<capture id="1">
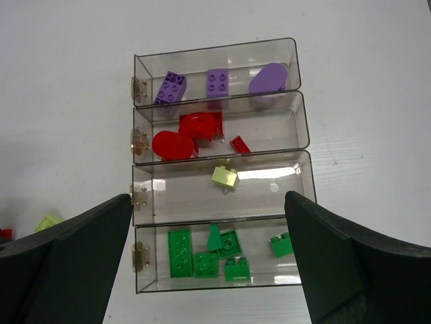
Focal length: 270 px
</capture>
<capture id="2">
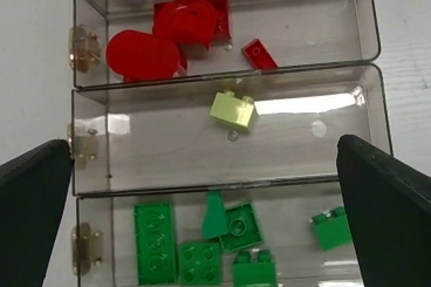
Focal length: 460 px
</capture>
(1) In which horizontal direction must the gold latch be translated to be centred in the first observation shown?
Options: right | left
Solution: right
